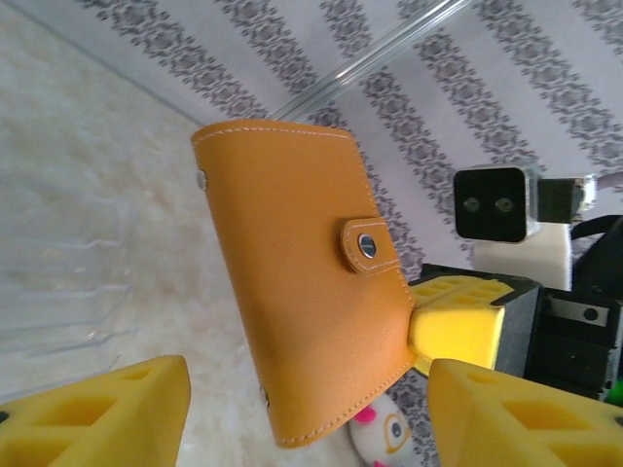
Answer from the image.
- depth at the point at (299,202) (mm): 136
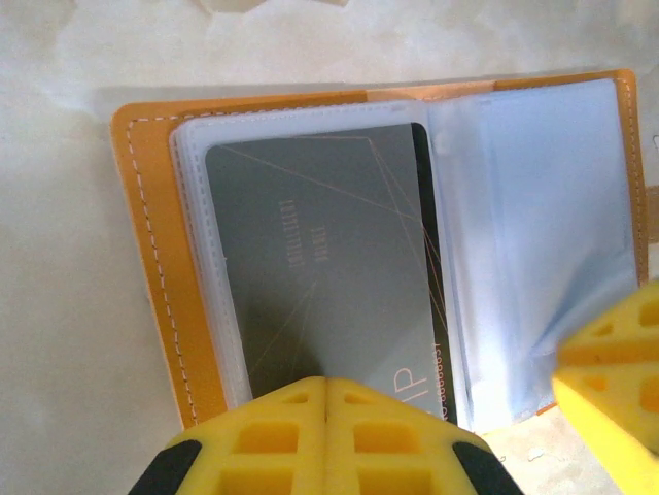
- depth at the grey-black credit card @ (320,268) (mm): 93
